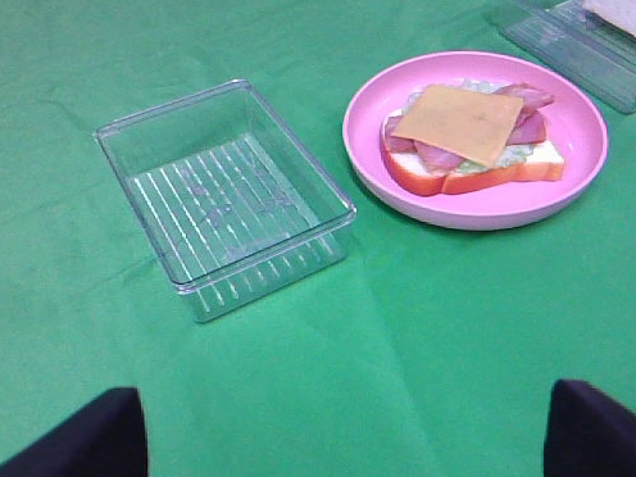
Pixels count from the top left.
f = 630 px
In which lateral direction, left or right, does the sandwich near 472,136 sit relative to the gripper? right
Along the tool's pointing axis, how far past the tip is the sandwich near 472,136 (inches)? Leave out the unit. 15.9
